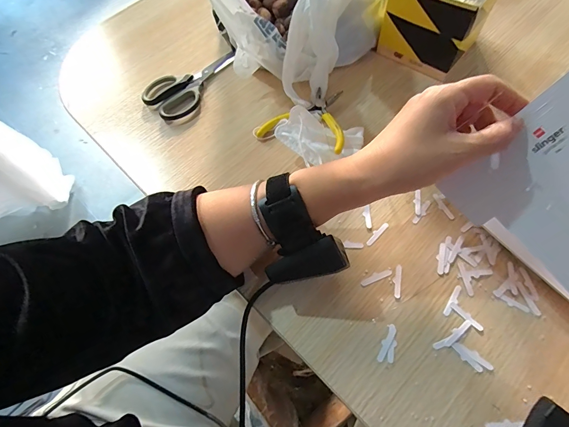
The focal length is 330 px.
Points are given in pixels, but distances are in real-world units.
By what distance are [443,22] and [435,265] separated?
0.911 feet

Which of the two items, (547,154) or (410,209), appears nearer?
(547,154)

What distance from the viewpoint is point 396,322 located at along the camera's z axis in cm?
30.4

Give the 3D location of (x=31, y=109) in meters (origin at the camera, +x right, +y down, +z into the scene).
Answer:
(-1.118, -0.458, 1.458)

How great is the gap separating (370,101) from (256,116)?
14.9 cm

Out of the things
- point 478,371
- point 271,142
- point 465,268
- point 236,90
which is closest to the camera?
point 478,371

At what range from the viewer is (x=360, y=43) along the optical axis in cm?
44.1

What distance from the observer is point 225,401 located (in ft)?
1.52

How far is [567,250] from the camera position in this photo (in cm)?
25.9

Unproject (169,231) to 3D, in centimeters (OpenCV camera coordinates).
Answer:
(-9.8, 1.6, 28.2)

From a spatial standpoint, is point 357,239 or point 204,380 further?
point 204,380

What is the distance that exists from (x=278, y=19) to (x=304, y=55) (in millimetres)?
80

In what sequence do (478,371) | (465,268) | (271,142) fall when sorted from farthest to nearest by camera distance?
(271,142) > (465,268) > (478,371)

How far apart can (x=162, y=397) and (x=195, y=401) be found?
0.140ft

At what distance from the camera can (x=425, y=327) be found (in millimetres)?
302

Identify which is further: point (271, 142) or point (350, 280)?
point (271, 142)

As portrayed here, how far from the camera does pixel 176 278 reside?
0.28m

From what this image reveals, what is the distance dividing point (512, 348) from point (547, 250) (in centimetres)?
9.3

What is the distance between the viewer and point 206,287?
0.30m

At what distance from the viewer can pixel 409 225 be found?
1.141ft

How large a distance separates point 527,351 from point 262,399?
1.672ft

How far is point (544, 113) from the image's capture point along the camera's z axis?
0.25 meters

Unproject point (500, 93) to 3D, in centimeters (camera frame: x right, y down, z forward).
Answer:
(16.8, -9.3, 25.6)
